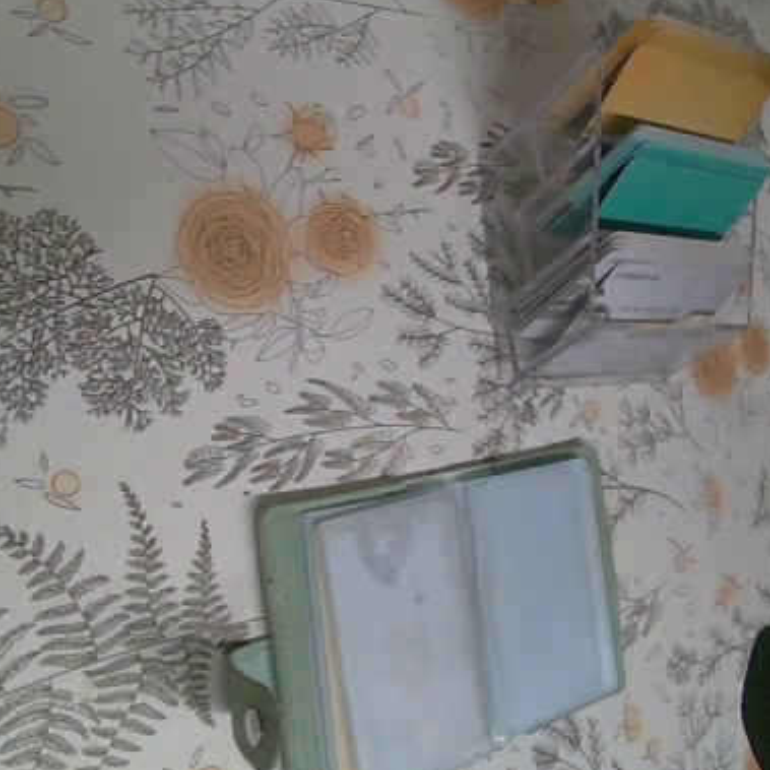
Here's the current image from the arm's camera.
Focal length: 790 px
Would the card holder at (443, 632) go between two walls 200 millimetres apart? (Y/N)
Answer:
Y
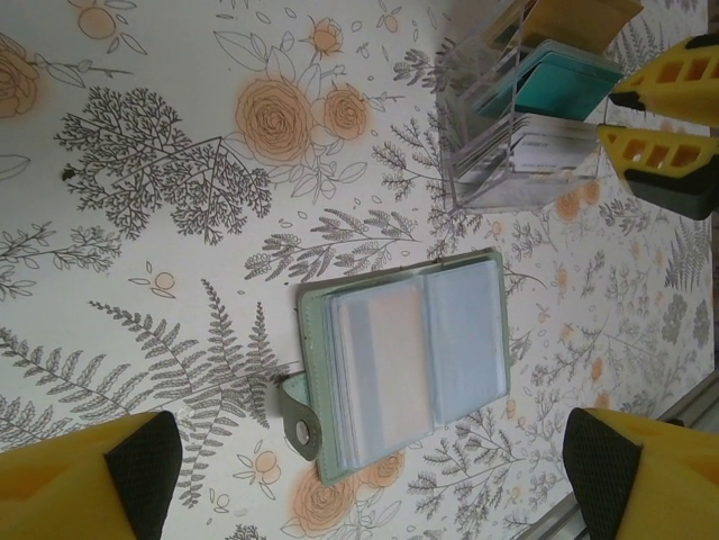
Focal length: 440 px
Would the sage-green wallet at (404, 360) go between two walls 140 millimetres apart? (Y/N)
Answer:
Y
